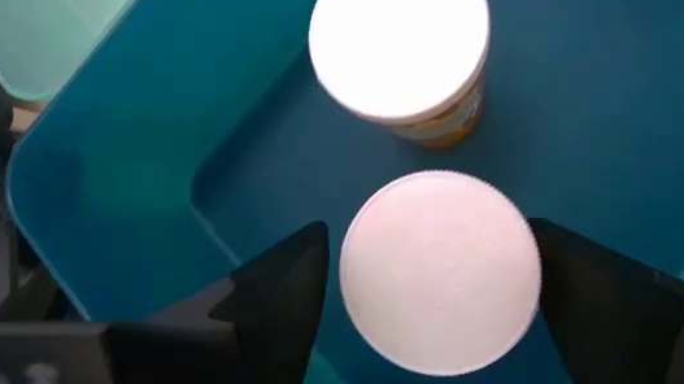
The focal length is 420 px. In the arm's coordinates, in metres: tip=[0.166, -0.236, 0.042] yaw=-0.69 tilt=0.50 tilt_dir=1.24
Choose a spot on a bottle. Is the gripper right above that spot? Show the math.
Bottle: at (440, 267)
Going straight down, the gripper lands at: (424, 238)
Offset right in the image ≈ 0.005 m
Offset up in the image ≈ -0.006 m
Image right, in the arm's axes = (cos(yaw), sin(yaw)) = (cos(-0.69), sin(-0.69)) = (0.771, -0.637)
Image up, in the arm's axes = (-sin(yaw), cos(yaw)) = (0.637, 0.771)
Move = offset right × image right + offset up × image up = 0.005 × (0.771, -0.637) + (-0.006) × (0.637, 0.771) = (0.000, -0.008) m
Target = tip + move = (0.166, -0.236) + (0.000, -0.008) = (0.166, -0.244) m
Distance to move = √(0.000² + (-0.008)²) = 0.008 m
Lined up (within 0.02 m)? 0.008 < 0.02, so yes
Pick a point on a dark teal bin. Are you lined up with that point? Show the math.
Dark teal bin: at (641, 82)
Going straight down, the gripper lands at: (424, 238)
Offset right in the image ≈ 0.077 m
Offset up in the image ≈ 0.054 m
Image right, in the arm's axes = (cos(yaw), sin(yaw)) = (cos(-0.69), sin(-0.69)) = (0.771, -0.637)
Image up, in the arm's axes = (-sin(yaw), cos(yaw)) = (0.637, 0.771)
Move = offset right × image right + offset up × image up = 0.077 × (0.771, -0.637) + 0.054 × (0.637, 0.771) = (0.094, -0.007) m
Target = tip + move = (0.166, -0.236) + (0.094, -0.007) = (0.260, -0.243) m
Distance to move = √(0.094² + (-0.007)²) = 0.094 m
Lined up (within 0.02 m)? 0.094 ≥ 0.02, so no
